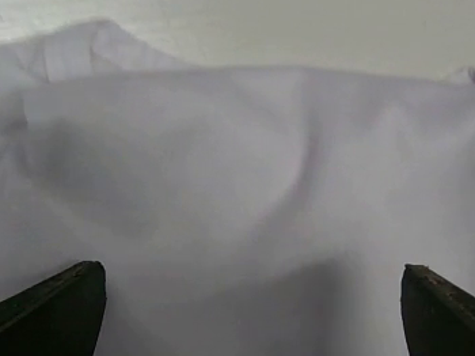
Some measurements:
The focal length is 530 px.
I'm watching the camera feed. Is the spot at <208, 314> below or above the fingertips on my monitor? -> below
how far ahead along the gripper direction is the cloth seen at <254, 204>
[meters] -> 0.055 meters
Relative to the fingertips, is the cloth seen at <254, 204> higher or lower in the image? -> higher
